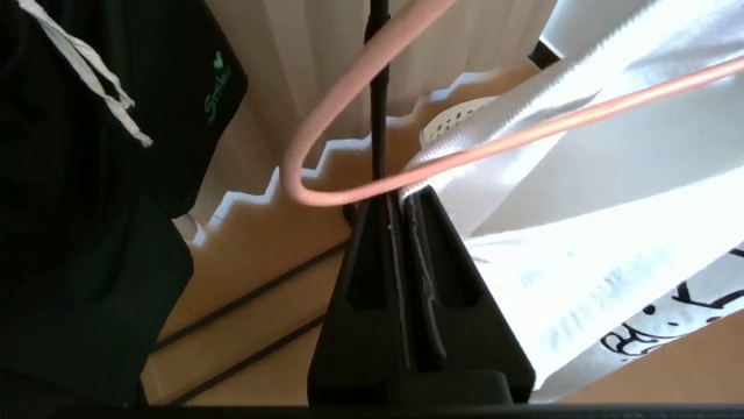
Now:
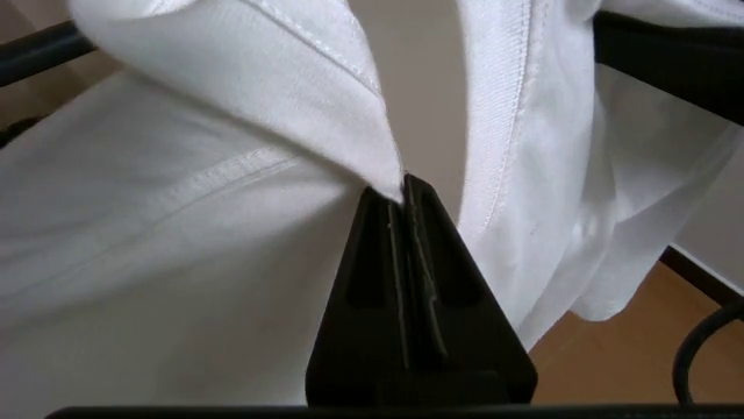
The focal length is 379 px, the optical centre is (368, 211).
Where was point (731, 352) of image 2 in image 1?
out of view
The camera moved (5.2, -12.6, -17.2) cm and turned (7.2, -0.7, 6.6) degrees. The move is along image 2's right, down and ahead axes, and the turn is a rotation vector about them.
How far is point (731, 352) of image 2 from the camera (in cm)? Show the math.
Match in image 1: out of view, so can't triangulate
Depth by eye ≈ 117.7 cm
